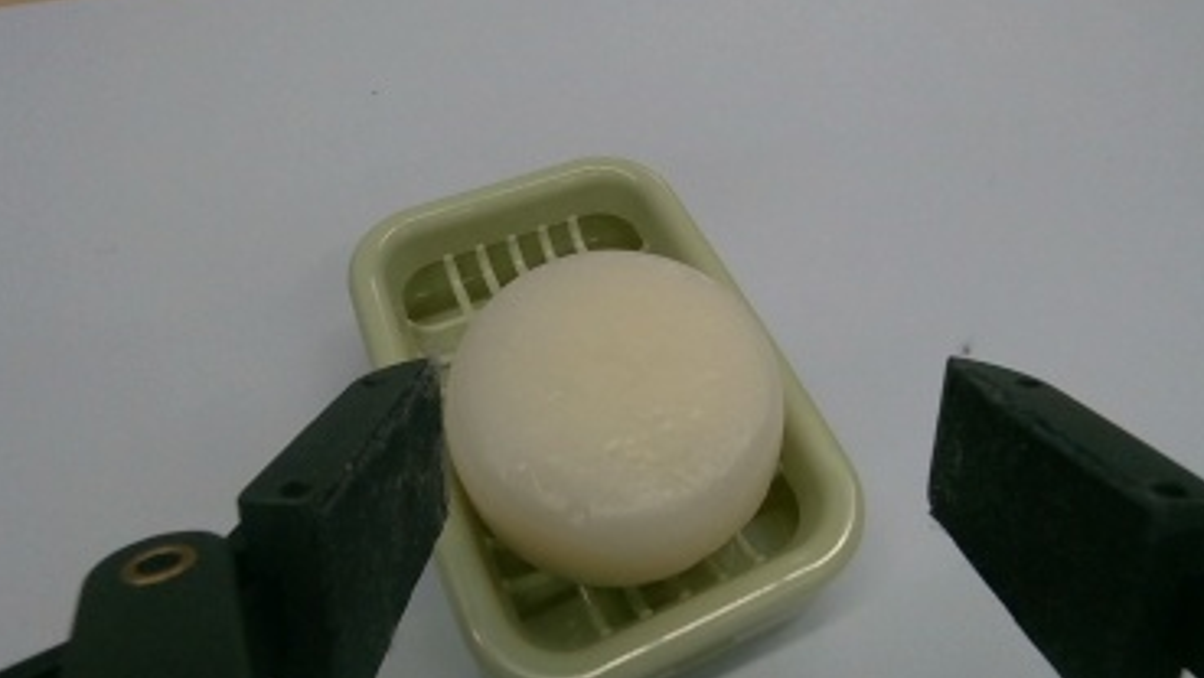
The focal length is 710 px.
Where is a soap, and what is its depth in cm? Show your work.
Location: (615, 415)
Edges: (613, 252), (613, 585)
Apparent span = 585 - 252 = 333 px
Real span ≈ 6.6 cm
Distance = focal length * real span / apparent span = 710 * 6.6 / 333 = 14.1 cm
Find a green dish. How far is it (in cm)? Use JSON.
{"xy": [817, 542], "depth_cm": 13.9}
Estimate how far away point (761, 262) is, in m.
0.215
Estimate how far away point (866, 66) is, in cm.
26.3
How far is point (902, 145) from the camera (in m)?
0.243
